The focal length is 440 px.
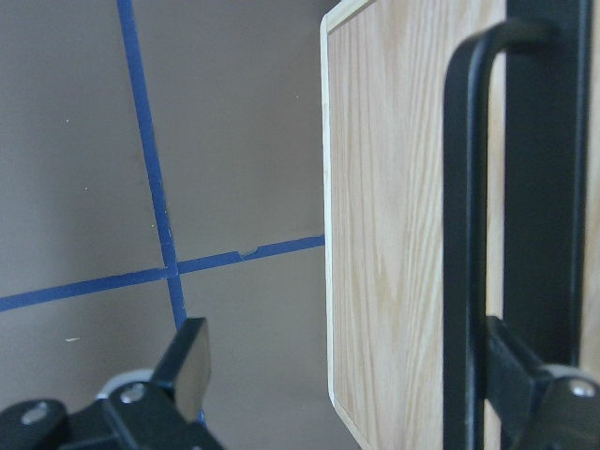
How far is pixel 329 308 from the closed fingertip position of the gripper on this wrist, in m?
0.230

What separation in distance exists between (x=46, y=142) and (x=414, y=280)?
265mm

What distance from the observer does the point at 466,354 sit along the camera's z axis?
0.449ft

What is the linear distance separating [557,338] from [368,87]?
0.189 metres

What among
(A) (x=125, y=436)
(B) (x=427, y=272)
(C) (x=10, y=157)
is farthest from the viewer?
(C) (x=10, y=157)

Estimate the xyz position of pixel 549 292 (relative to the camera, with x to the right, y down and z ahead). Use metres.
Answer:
(0.080, 0.023, 0.145)

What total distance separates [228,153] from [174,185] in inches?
1.89

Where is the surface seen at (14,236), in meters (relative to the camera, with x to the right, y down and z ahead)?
(-0.208, 0.009, 0.309)

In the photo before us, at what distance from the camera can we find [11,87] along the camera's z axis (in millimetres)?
294

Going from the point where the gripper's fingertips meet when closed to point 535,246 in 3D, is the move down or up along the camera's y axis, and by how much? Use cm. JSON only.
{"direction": "up", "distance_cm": 3.1}

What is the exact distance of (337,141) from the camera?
0.338 m

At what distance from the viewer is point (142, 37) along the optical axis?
0.314 metres

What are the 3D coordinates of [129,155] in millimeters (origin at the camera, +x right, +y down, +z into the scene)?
(-131, -50, 324)

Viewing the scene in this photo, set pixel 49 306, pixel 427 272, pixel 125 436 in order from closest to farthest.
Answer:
1. pixel 125 436
2. pixel 427 272
3. pixel 49 306

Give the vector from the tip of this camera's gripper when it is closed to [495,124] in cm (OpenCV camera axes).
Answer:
(6.5, -7.9, 2.0)

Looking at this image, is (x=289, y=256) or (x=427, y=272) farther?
(x=289, y=256)

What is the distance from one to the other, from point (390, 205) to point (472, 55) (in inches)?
5.50

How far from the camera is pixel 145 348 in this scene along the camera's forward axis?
0.350 metres

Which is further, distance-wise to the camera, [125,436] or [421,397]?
[421,397]

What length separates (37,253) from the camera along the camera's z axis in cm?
31.6

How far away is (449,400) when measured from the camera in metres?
0.147

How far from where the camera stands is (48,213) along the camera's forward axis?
314 millimetres

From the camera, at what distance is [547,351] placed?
148 mm

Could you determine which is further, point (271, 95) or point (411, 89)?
point (271, 95)

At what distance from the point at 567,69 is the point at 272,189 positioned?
0.834 feet

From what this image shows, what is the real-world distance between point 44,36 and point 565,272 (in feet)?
1.100

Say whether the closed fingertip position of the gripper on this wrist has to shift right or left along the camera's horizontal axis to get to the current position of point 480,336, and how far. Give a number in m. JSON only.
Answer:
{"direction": "right", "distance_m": 0.042}
